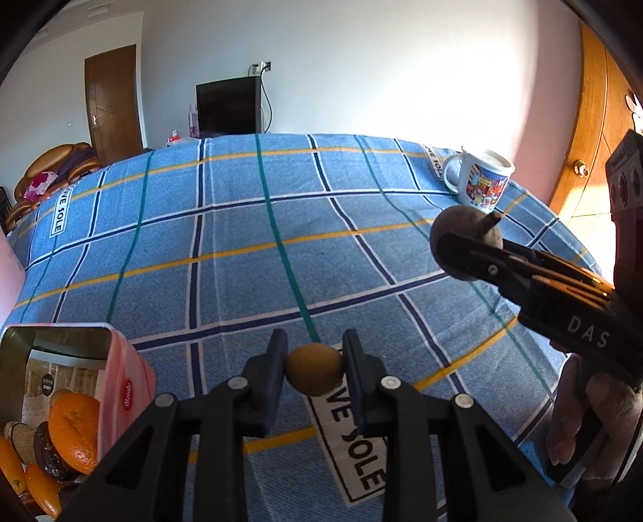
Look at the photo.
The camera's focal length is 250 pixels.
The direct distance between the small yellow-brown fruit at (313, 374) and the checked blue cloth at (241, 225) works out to 0.184 meters.
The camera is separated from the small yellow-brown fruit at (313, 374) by 0.098 meters.
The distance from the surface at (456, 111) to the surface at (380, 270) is 1.037 meters.
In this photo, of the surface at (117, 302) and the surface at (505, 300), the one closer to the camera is the surface at (117, 302).
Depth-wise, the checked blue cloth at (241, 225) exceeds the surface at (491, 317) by 0.068 meters.
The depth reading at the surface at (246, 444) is 0.100 meters.
